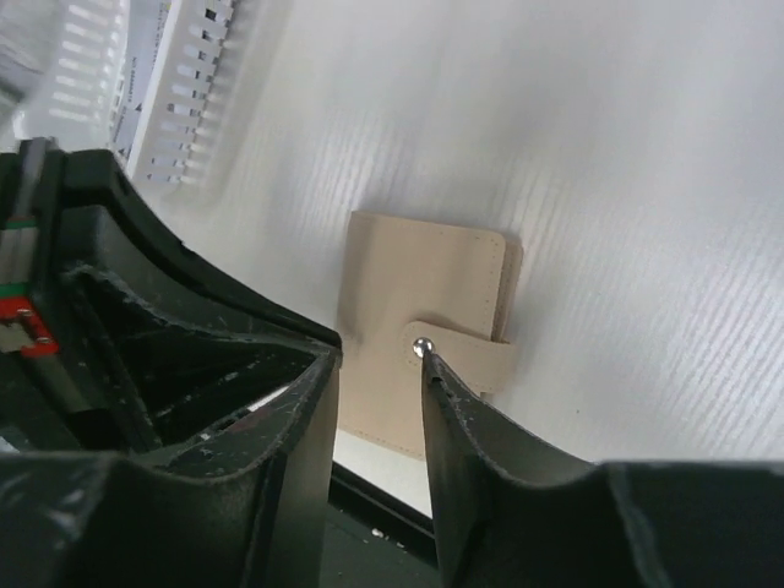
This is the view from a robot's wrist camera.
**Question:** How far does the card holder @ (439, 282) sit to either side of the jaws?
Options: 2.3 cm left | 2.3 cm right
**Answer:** 2.3 cm right

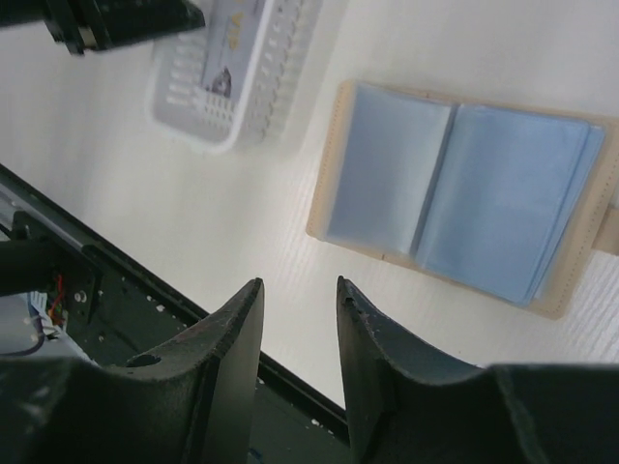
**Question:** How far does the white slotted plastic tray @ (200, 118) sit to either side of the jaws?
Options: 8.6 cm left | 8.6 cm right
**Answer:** 8.6 cm left

